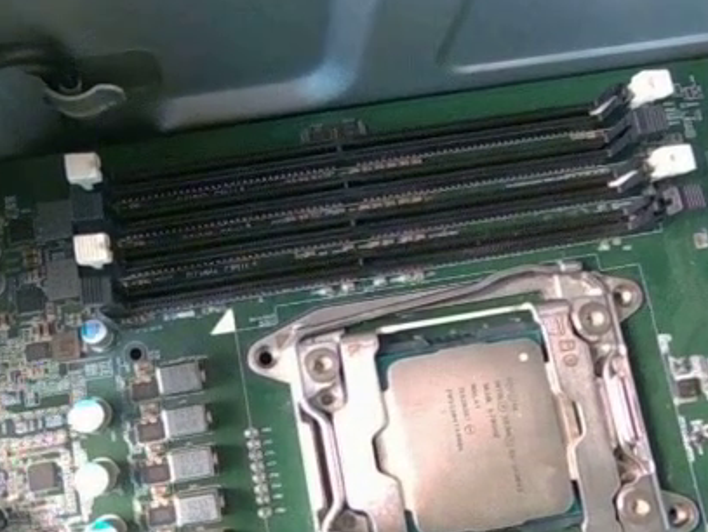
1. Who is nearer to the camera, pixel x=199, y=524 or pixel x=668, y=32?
Pixel x=199, y=524
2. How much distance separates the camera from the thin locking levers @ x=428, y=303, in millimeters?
176 mm
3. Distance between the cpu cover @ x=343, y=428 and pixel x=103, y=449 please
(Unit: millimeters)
59 mm
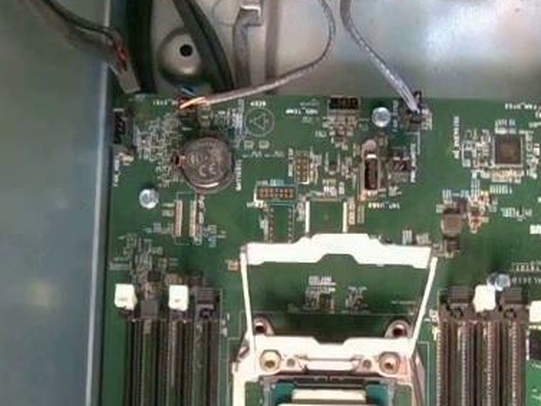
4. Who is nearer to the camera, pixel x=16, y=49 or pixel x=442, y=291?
Pixel x=16, y=49
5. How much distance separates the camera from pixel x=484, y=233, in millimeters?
225 mm
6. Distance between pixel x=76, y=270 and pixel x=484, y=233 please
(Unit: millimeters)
159 mm
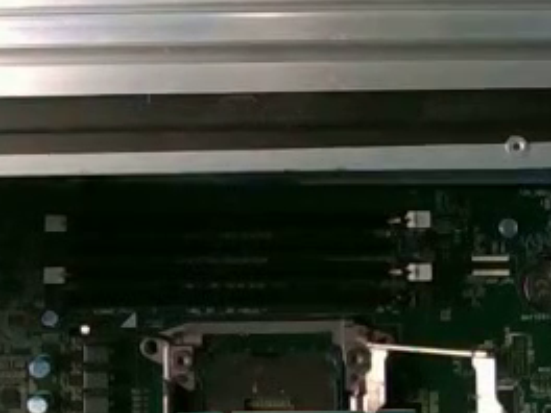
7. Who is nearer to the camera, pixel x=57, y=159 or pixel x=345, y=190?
Pixel x=57, y=159
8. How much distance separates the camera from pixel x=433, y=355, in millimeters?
336 mm
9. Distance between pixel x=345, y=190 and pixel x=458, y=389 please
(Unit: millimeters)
92 mm
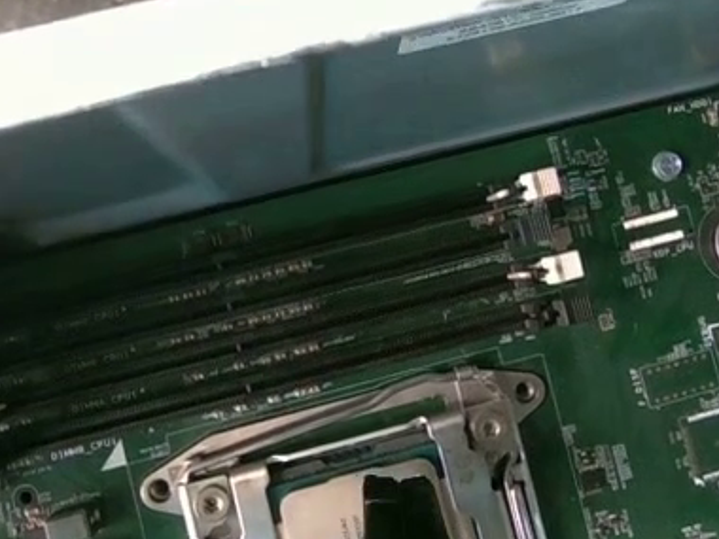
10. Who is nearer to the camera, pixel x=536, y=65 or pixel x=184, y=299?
Pixel x=536, y=65
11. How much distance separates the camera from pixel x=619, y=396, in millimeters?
195 mm
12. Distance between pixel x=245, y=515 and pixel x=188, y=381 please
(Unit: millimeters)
35 mm
